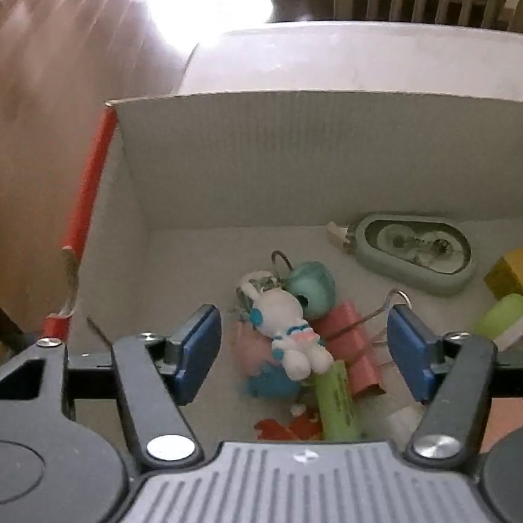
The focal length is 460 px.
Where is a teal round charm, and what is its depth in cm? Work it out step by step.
Position in the image: (310, 287)
Endpoints: (297, 266), (329, 310)
Size in pixels = sqrt((329 - 297)^2 + (310 - 266)^2) = 54 px
Real size ≈ 2.9 cm
Distance = focal length * real size / size in pixels = 460 * 2.9 / 54 = 24.7 cm
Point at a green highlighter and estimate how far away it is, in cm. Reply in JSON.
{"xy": [337, 399], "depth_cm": 20.6}
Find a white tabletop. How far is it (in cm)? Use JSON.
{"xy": [431, 57], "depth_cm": 44.1}
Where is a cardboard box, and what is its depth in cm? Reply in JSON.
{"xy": [340, 160], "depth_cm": 25.8}
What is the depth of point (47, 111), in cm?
150.5
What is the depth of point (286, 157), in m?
0.253
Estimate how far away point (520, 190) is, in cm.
28.3
